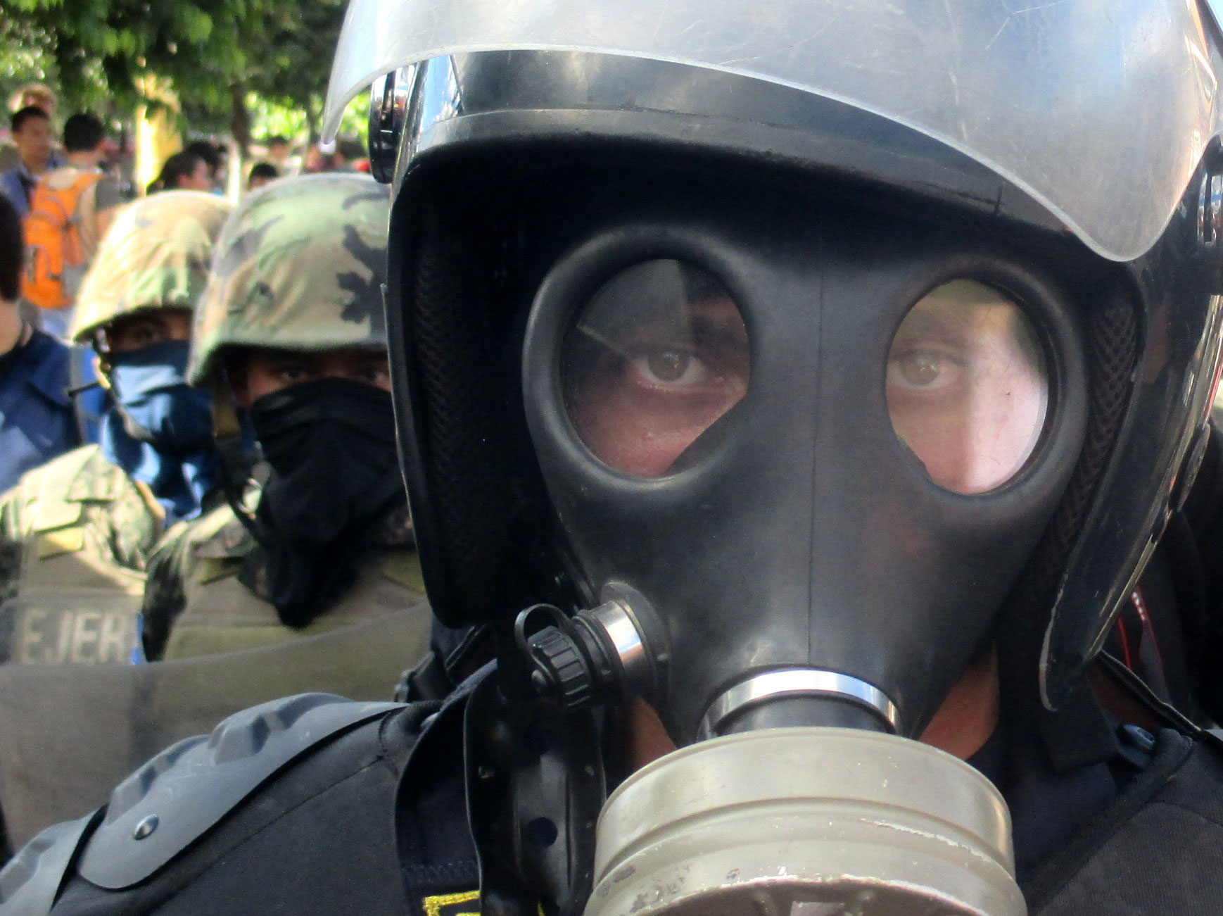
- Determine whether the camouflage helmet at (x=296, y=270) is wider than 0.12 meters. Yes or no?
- Yes.
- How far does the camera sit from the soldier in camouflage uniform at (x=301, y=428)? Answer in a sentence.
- The distance from the camera to the soldier in camouflage uniform at (x=301, y=428) is 2.03 meters.
